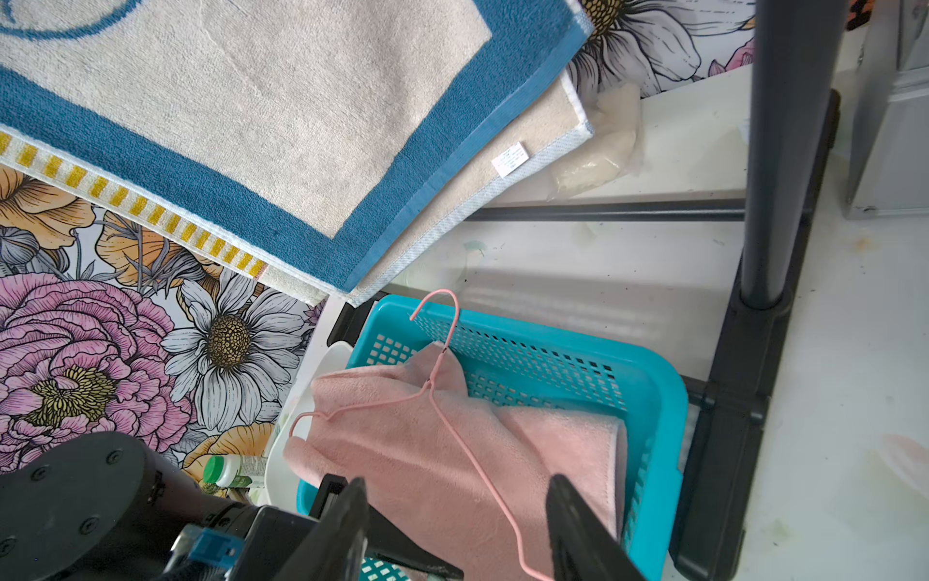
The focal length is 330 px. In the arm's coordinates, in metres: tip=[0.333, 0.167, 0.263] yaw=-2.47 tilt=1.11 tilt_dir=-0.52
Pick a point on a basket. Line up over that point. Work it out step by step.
Basket: at (527, 364)
Spot straight below the gripper: (644, 500)
Offset right in the image ≈ -0.070 m
Offset up in the image ≈ 0.112 m
Image right, in the arm's axes = (cos(yaw), sin(yaw)) = (cos(-2.47), sin(-2.47)) = (-0.783, -0.622)
Image up, in the arm's axes = (-sin(yaw), cos(yaw)) = (0.622, -0.783)
Move = offset right × image right + offset up × image up = -0.070 × (-0.783, -0.622) + 0.112 × (0.622, -0.783) = (0.124, -0.044) m
New position = tip + move = (0.333, 0.167) + (0.124, -0.044) = (0.457, 0.123) m
Distance to move = √(0.124² + (-0.044)²) = 0.132 m
Lined up before moving (within 0.02 m)? 0.132 ≥ 0.02, so no
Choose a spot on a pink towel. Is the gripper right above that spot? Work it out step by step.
Pink towel: at (392, 444)
Spot straight below the gripper: (644, 500)
Offset right in the image ≈ -0.220 m
Offset up in the image ≈ 0.048 m
Image right, in the arm's axes = (cos(yaw), sin(yaw)) = (cos(-2.47), sin(-2.47)) = (-0.783, -0.622)
Image up, in the arm's axes = (-sin(yaw), cos(yaw)) = (0.622, -0.783)
Move = offset right × image right + offset up × image up = -0.220 × (-0.783, -0.622) + 0.048 × (0.622, -0.783) = (0.202, 0.099) m
New position = tip + move = (0.333, 0.167) + (0.202, 0.099) = (0.535, 0.266) m
Distance to move = √(0.202² + 0.099²) = 0.225 m
Lined up (within 0.02 m)? 0.225 ≥ 0.02, so no
